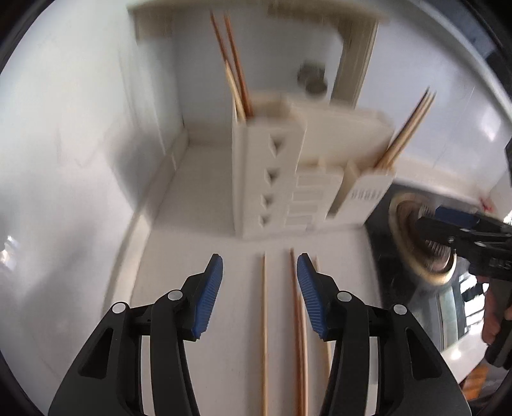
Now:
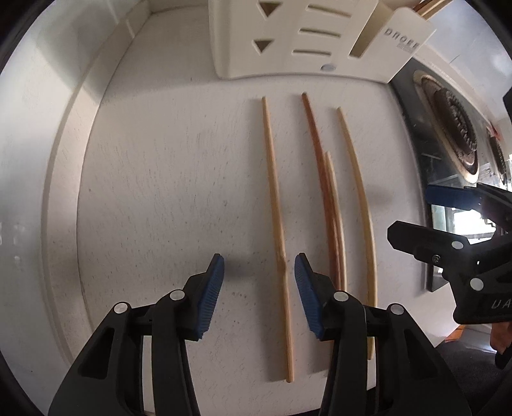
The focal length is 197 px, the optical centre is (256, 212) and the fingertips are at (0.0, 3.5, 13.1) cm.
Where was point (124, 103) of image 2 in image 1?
[169, 235]
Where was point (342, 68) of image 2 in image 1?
[321, 226]
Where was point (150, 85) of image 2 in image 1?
[188, 225]
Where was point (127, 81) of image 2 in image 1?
[171, 214]
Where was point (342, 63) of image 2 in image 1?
[320, 225]
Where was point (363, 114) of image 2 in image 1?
[335, 259]
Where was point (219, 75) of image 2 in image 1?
[236, 232]
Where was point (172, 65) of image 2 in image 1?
[204, 213]
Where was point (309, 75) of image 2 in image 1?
[298, 232]
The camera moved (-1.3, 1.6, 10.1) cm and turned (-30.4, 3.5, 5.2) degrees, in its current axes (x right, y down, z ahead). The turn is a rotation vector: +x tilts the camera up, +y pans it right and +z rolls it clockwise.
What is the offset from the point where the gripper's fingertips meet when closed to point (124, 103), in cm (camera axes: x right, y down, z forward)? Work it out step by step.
In image 1: (169, 235)
Lens distortion: too large to triangulate
Estimated depth ~ 13.8 cm
Right of the camera ~ -13.1 cm
Down from the camera ~ -10.7 cm
From the fingertips = (right, down, depth) - fingertips = (-13.1, -10.7, 13.8) - (0.0, 3.5, 13.1) = (-13.1, -14.2, 0.7) cm
Is that point where the fingertips would close? no
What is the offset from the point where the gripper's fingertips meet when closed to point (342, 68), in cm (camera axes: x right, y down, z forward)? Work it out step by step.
In image 1: (321, 226)
Lens distortion: too large to triangulate
Estimated depth ~ 14.5 cm
Right of the camera ~ 8.7 cm
Down from the camera ~ -14.7 cm
From the fingertips = (right, down, depth) - fingertips = (8.7, -14.7, 14.5) - (0.0, 3.5, 13.1) = (8.7, -18.2, 1.4) cm
Is that point where the fingertips would close? no
